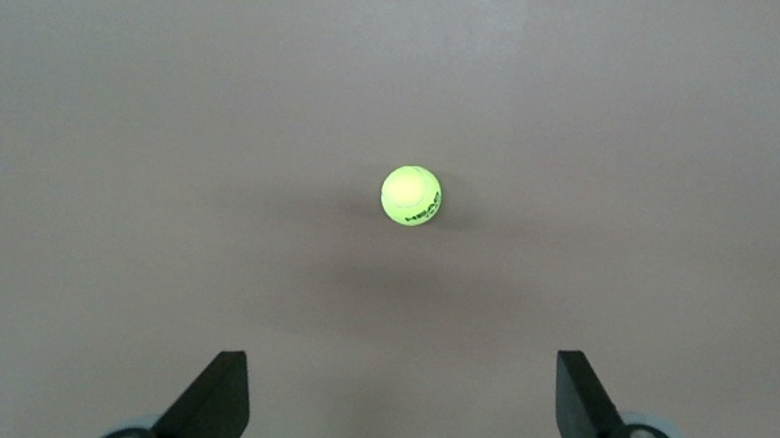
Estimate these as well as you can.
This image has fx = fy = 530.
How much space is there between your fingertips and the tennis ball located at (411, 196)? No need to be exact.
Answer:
40 centimetres
